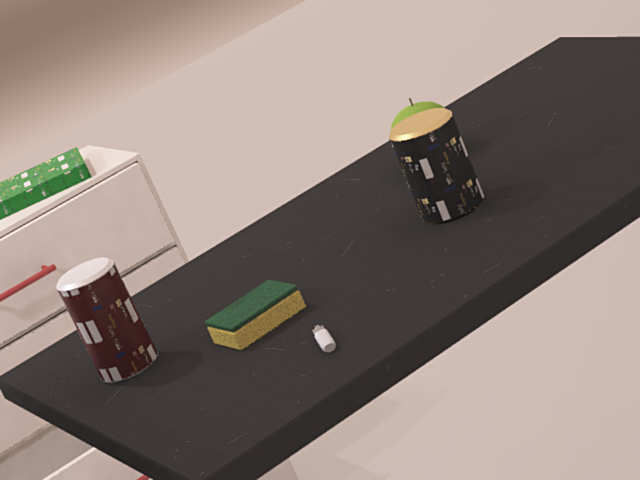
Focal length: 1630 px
At what distance from the camera does the spot at (x=69, y=327) appear? Round it. Tell me briefly.

That's 9 ft.

What's the length of the vector from the spot at (x=617, y=435) to the sponge at (x=255, y=314)? Round it. Tell me briefly.

Best guess: 4 ft.

Depth reading at the can at (x=107, y=320)? Round it. Tell me briefly.

Its depth is about 6 ft.

Work out how far the spot at (x=617, y=435) is from the camera's viewpoint. Round it. Tell me briefly.

About 9 ft from the camera.

the sponge at (x=255, y=314) or the spot at (x=26, y=200) nearer to camera
Tell me briefly.

The sponge at (x=255, y=314) is nearer the lens.

